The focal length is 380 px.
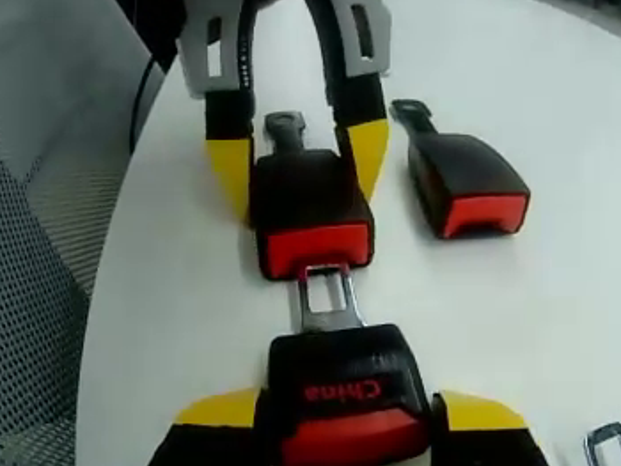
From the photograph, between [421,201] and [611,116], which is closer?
[421,201]

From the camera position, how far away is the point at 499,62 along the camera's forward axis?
365 mm

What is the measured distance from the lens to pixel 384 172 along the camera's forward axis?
0.747ft

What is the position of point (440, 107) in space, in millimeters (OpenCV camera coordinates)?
(107, -105, 287)

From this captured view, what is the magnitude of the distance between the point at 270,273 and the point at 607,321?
176mm

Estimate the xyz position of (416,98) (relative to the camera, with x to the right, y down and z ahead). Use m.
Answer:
(0.088, -0.114, 0.294)

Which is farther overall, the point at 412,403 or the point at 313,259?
the point at 313,259

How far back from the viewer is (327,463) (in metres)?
0.099

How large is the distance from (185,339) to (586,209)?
10.01 inches

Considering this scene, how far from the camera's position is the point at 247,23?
5.80 inches

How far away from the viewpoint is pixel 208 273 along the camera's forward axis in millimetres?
179

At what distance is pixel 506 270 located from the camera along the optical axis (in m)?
0.176

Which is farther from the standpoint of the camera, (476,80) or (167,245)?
(476,80)

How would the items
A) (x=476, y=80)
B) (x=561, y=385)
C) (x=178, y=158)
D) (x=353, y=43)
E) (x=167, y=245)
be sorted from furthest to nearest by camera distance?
(x=476, y=80)
(x=178, y=158)
(x=167, y=245)
(x=353, y=43)
(x=561, y=385)

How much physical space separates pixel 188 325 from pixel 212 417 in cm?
7.5

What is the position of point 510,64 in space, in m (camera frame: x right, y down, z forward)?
(0.230, -0.200, 0.364)

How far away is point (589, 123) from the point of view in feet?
0.924

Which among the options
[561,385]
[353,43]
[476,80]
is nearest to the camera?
[561,385]

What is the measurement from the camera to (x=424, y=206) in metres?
0.198

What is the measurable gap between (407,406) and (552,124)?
0.294 meters

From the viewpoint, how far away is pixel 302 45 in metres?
0.404

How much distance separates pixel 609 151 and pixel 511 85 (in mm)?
122

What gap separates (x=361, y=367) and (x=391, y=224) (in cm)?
10.2
